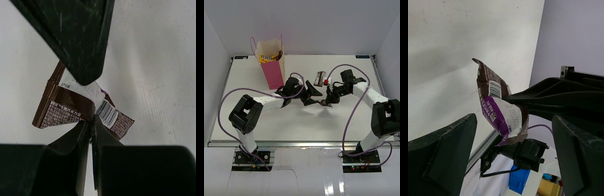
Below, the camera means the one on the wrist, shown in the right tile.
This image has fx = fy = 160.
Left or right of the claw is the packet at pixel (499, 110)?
Left.
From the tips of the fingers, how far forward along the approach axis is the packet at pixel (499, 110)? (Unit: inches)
~0.6 inches.
